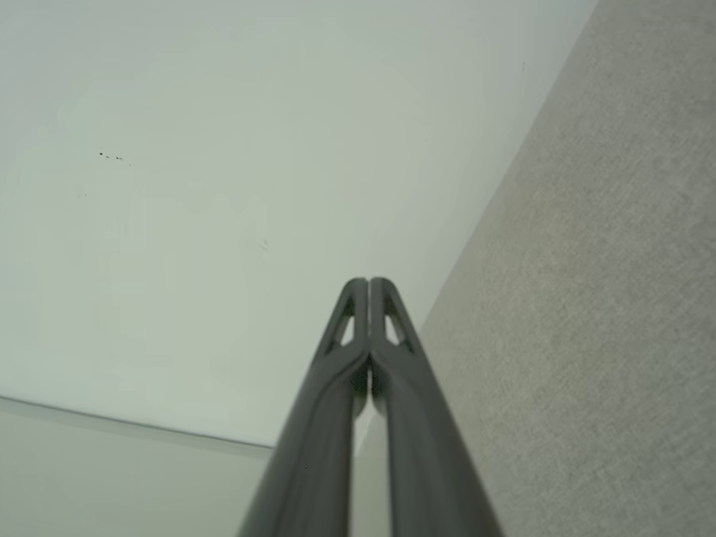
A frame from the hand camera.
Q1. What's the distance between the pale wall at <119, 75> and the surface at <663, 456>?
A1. 25.7 inches

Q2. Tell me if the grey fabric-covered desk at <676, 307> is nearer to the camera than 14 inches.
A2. Yes

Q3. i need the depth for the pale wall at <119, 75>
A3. 21.0 inches

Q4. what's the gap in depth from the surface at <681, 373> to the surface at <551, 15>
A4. 12.9 inches

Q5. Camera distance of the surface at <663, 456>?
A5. 6.5 inches

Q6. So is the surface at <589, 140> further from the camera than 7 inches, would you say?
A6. Yes

